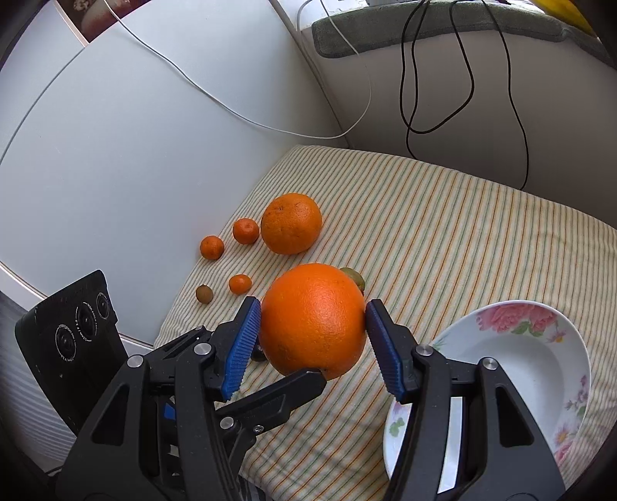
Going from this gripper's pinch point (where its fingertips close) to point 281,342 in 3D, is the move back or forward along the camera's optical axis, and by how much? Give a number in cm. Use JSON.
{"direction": "back", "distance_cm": 2.2}

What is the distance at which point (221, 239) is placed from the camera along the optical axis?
35.7 cm

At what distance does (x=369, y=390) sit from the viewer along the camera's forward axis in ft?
0.555

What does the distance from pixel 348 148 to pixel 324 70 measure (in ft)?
0.662

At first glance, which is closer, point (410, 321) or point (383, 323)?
point (383, 323)

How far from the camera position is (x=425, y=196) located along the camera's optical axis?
24.3 cm

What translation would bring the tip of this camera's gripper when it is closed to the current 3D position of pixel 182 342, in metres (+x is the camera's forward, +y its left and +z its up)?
(0.023, 0.100, -0.039)

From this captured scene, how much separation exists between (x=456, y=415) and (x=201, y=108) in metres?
0.468

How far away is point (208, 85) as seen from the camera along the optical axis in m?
0.279

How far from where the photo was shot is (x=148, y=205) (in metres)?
0.285

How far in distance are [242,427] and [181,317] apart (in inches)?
11.82

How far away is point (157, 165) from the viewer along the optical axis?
0.275 m

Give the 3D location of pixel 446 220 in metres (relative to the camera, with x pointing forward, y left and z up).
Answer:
(0.218, -0.142, 0.024)

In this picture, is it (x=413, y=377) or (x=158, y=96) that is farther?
(x=158, y=96)

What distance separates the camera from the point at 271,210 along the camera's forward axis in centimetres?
26.5

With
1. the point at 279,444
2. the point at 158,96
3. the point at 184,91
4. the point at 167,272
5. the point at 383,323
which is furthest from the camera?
the point at 167,272

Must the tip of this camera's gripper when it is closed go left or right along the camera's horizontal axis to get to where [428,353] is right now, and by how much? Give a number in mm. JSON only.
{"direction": "right", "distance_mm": 42}

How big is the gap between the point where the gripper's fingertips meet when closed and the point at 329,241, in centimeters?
15.1

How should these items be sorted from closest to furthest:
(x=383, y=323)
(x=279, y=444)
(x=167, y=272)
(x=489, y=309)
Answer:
(x=383, y=323) < (x=489, y=309) < (x=279, y=444) < (x=167, y=272)

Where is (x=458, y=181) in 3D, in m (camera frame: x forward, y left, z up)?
(0.231, -0.172, 0.072)

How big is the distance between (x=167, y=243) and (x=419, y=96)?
0.460 meters

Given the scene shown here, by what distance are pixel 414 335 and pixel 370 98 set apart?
1.273 ft

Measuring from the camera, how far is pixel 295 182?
36.1 cm

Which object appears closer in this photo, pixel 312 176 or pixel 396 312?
pixel 396 312

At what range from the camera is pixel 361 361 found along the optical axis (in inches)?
7.38

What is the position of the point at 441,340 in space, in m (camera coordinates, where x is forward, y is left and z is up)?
(0.141, -0.093, -0.069)

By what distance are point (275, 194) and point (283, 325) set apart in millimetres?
286
